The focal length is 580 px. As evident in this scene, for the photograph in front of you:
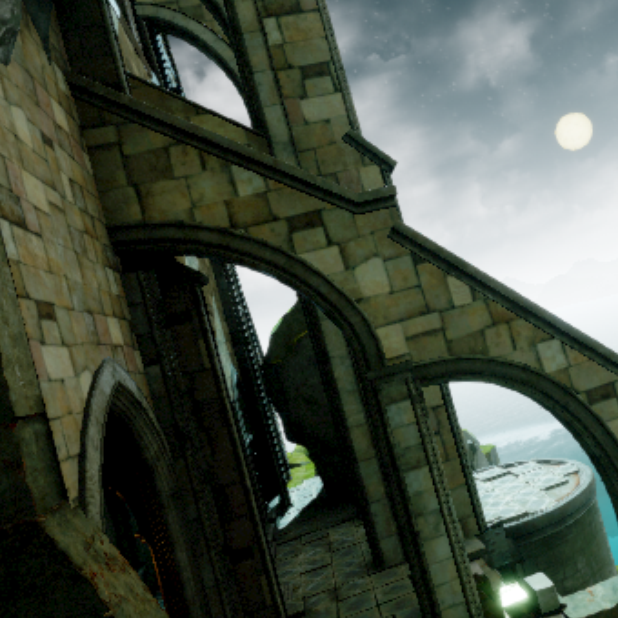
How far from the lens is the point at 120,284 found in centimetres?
964

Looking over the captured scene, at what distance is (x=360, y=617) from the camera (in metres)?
11.4

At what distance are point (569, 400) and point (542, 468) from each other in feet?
28.7

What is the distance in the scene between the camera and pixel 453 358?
31.4 feet

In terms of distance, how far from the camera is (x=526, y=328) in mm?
9619

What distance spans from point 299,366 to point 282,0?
11.3m

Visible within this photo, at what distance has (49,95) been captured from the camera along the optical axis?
28.7 ft

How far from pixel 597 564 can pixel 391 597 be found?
6.27 metres

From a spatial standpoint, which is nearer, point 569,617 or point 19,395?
point 19,395

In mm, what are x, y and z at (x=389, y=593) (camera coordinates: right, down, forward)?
(1727, 5901, 11980)

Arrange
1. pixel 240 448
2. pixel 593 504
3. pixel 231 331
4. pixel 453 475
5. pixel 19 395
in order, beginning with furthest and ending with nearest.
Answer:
pixel 231 331 → pixel 593 504 → pixel 453 475 → pixel 240 448 → pixel 19 395

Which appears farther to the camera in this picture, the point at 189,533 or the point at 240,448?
the point at 240,448

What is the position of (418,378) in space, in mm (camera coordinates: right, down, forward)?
(1874, 1172, 9580)

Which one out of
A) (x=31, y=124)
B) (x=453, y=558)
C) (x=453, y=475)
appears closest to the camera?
(x=31, y=124)

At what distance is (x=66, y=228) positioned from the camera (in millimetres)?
7902

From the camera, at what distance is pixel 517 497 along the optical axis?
15368 millimetres

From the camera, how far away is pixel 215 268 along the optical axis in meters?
22.5

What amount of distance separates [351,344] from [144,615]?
5.09 meters

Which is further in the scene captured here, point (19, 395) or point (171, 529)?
point (171, 529)

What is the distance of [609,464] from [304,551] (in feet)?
31.8

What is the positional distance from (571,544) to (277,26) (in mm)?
14792

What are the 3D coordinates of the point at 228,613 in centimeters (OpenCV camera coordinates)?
(-115, 464, 928)

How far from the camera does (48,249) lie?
23.3 feet
